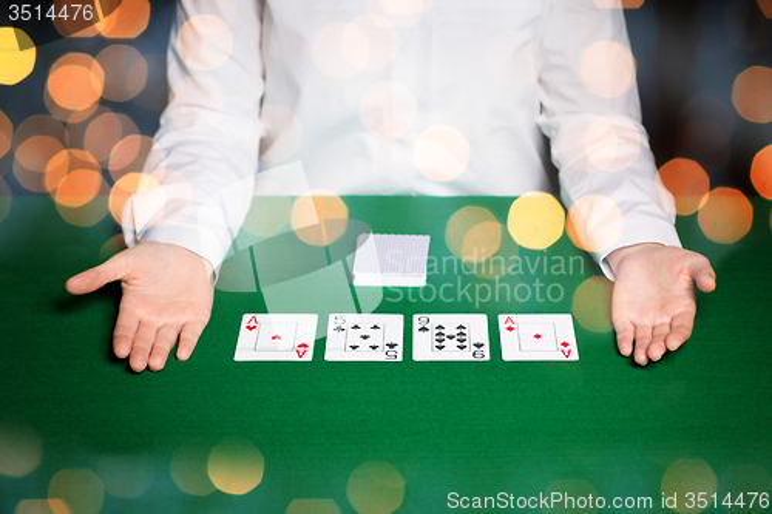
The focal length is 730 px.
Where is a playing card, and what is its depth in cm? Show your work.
Pixel: (277, 338)
Edge pixels: (238, 341), (315, 334)
Span in pixels = √((315 − 238)² + (341 − 334)²) = 77 px
Physical span ≈ 8.5 cm
Distance from the camera = focal length × physical span ÷ span in pixels = 730 × 8.5 ÷ 77 = 80.6 cm
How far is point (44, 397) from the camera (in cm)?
74.8
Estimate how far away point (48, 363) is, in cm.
78.5
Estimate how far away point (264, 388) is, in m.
0.754
